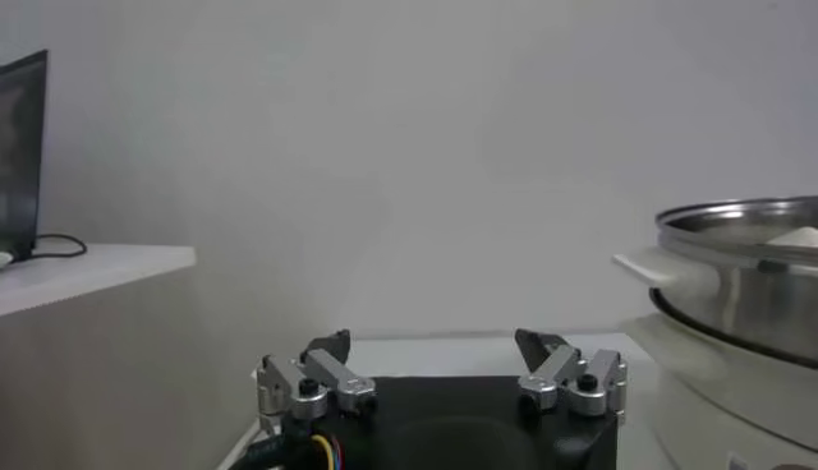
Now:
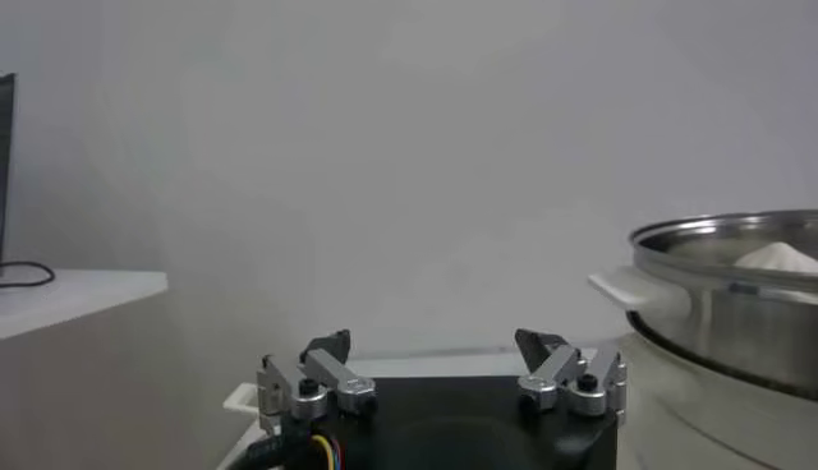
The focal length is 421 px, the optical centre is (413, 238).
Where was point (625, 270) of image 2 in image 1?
[651, 250]
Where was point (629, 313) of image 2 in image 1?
[652, 292]
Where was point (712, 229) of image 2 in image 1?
[741, 213]
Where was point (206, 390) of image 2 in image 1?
[227, 365]
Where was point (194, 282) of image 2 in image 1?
[217, 261]
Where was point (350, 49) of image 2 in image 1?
[374, 29]
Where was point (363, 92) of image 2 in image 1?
[386, 73]
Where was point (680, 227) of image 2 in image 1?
[708, 211]
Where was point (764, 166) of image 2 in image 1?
[795, 152]
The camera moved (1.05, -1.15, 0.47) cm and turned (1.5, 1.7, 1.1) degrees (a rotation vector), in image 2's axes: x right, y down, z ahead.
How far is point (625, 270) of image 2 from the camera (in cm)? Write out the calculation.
In image 1: (651, 250)
Lens distortion: small
With the camera's turn undone = (651, 250) rotated by (-1.5, -1.7, -1.1) degrees = (635, 256)
Shift in y = 256 - 270 = -14 px
Pixels from centre = 256 - 238 = 18 px
Depth = (focal length × move down - pixels from centre × move ahead) / shift = (421 × (-1.15) - 18 × 0.47) / (-14) = (-484.15 - 8.46) / (-14) = -492.61 / (-14) = 35.2 cm
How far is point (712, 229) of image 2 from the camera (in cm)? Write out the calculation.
In image 1: (741, 213)
Lens distortion: small
With the camera's turn undone = (741, 213) rotated by (-1.5, -1.7, -1.1) degrees = (721, 218)
Shift in y = 218 - 229 = -11 px
Pixels from centre = 218 - 238 = -20 px
Depth = (focal length × move down - pixels from centre × move ahead) / shift = (421 × (-1.15) - (-20) × 0.47) / (-11) = (-484.15 - (-9.4)) / (-11) = -474.75 / (-11) = 43.2 cm
